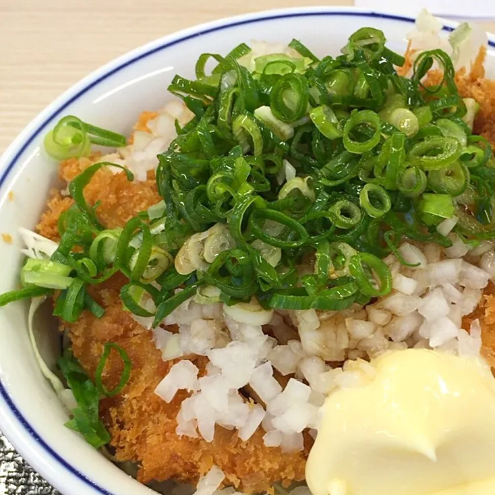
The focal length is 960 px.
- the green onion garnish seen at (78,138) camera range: 27.5 cm
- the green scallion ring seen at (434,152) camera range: 24.7 cm
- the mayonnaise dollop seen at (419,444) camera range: 22.3 cm
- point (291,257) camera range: 24.6 cm
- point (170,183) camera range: 25.3 cm
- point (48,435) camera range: 23.1 cm
